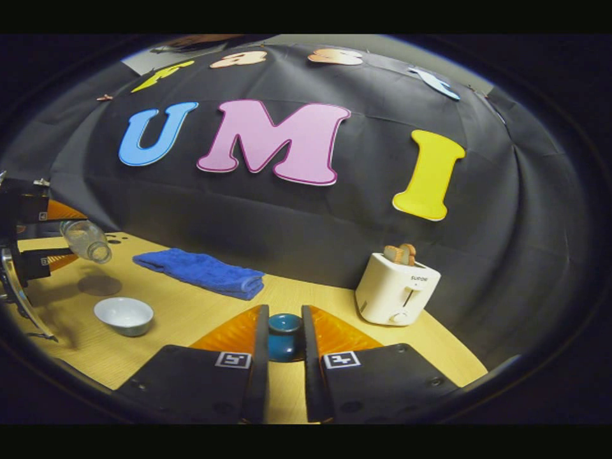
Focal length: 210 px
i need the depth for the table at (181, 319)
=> Somewhere near 0.261 metres.
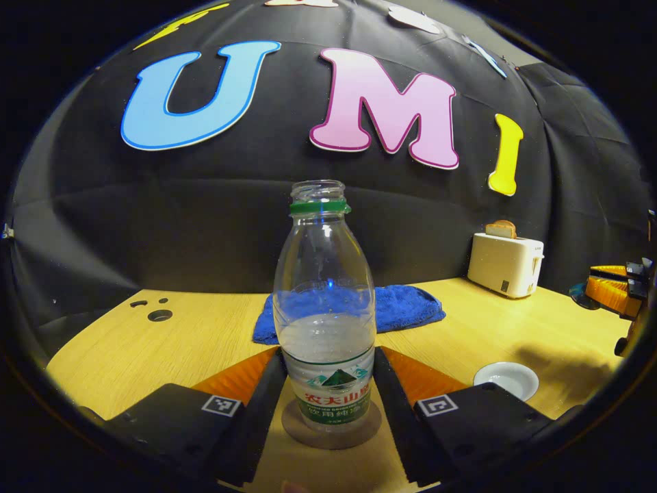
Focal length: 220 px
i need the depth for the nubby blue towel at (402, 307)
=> Somewhere near 0.358 metres.
